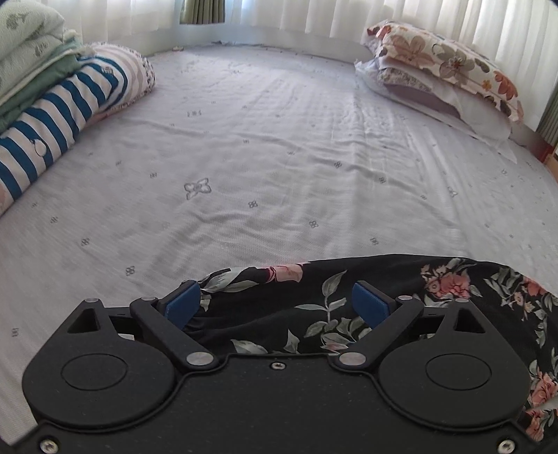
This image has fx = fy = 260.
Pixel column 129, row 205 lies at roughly 0.309 meters from the camera.
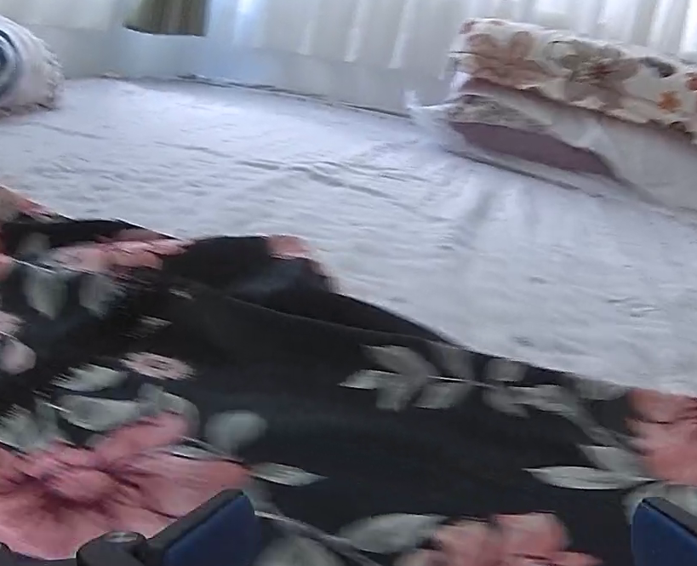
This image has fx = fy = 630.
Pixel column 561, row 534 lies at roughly 0.205 meters from the camera.
